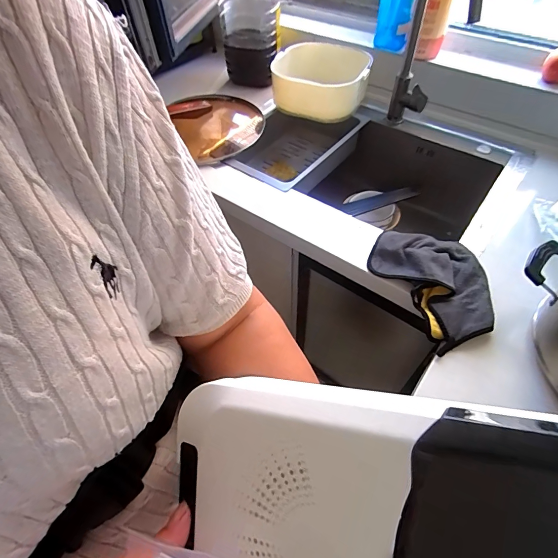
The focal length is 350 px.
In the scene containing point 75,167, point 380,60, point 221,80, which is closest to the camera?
point 75,167

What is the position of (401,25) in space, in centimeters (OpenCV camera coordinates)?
(31.5, -65.1, 89.4)

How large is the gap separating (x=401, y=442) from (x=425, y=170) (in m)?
0.919

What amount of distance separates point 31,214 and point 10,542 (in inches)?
6.14

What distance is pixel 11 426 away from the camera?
0.143 metres

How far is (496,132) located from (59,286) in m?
1.074

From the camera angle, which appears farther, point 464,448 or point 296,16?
point 296,16

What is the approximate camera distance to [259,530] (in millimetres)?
193

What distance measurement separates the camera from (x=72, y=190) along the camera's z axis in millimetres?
168

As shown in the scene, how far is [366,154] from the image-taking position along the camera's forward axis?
1.012m

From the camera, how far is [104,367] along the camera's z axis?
0.570 feet

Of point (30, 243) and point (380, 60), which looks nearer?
point (30, 243)

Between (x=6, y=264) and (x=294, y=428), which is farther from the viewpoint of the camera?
(x=294, y=428)

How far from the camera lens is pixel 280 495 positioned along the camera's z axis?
189mm

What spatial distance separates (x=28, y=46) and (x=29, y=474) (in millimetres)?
185

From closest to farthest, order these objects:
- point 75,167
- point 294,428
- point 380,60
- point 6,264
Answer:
point 6,264, point 75,167, point 294,428, point 380,60

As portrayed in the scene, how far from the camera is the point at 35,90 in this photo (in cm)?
15.2

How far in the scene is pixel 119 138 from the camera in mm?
180

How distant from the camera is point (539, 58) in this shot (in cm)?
84.1

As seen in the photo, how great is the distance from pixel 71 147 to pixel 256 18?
106.1 cm

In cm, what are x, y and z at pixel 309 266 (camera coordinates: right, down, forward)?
(6.7, -2.7, 77.2)

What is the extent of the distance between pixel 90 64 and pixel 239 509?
0.811 ft

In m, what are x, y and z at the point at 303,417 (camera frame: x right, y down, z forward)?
(0.013, 0.075, 0.189)
